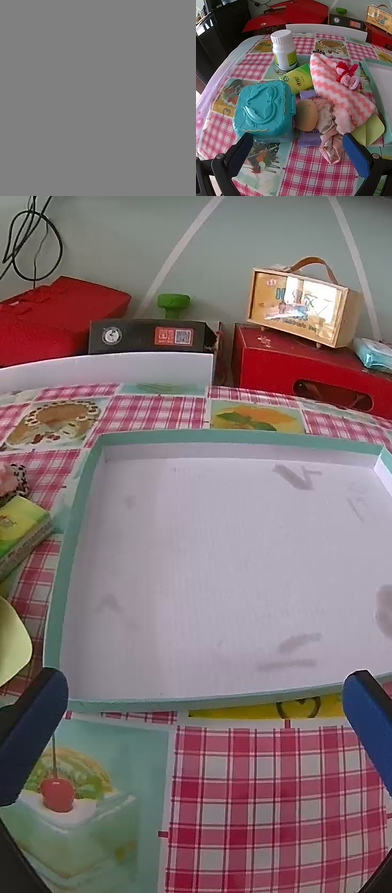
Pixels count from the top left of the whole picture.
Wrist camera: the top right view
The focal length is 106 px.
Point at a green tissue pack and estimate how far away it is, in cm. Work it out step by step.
Location: (298, 80)
Edge pixels: (293, 70), (303, 90)
Span in pixels = √((303 − 293)² + (90 − 70)²) = 22 px
Physical span ≈ 4.5 cm
Depth = focal length × physical span ÷ span in pixels = 106 × 4.5 ÷ 22 = 21.7 cm
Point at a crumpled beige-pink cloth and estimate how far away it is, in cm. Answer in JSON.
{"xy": [329, 133], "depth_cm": 14.5}
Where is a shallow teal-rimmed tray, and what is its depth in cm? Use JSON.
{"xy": [382, 109], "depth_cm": 16.2}
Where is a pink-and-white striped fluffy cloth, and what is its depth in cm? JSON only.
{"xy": [339, 97], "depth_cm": 14.3}
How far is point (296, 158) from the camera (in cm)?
16.4
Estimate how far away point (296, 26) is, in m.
0.42
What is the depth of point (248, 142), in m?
0.09
